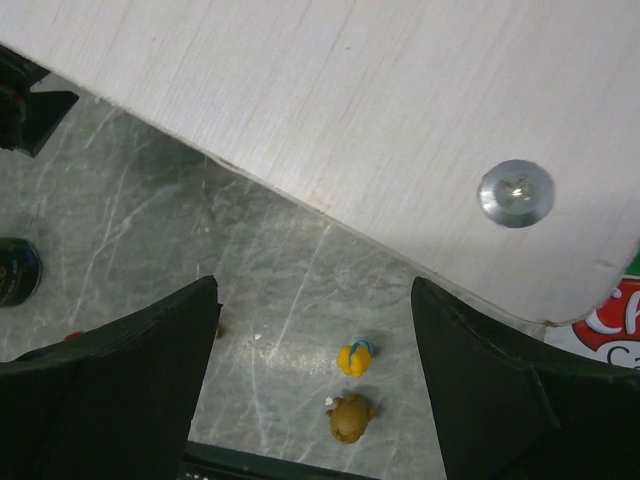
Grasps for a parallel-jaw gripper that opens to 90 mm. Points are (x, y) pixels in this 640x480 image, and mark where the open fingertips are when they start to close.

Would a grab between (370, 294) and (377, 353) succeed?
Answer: No

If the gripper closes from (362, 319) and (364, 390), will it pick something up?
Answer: Yes

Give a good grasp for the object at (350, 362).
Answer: [[338, 336], [377, 373]]

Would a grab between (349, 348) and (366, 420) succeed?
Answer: No

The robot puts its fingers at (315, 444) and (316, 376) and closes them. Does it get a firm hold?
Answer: No

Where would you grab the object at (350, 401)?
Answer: [[328, 397], [376, 430]]

